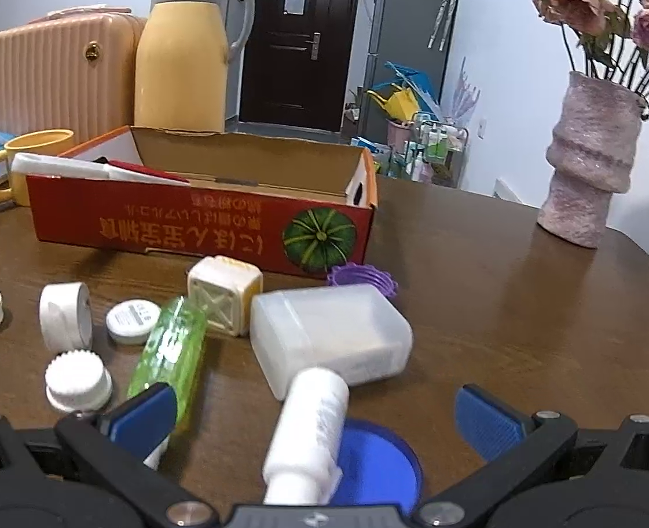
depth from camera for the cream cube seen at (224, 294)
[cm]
around 27.1 cm
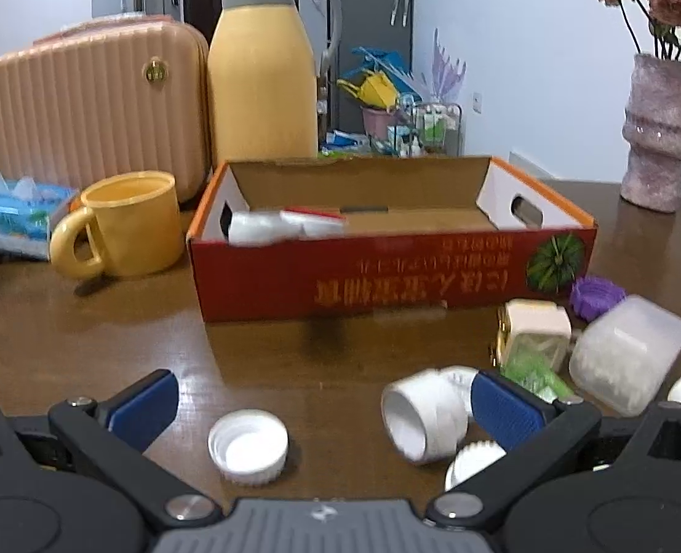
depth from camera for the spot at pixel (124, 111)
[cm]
around 47.9 cm
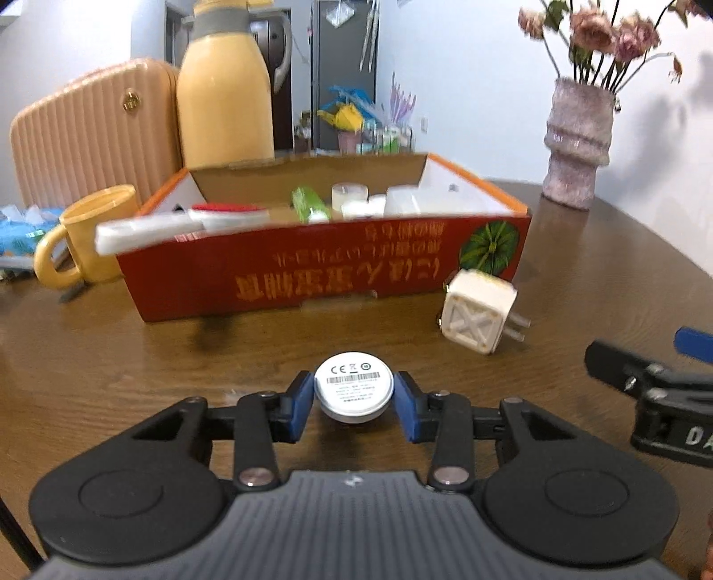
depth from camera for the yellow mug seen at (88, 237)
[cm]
around 24.6 cm
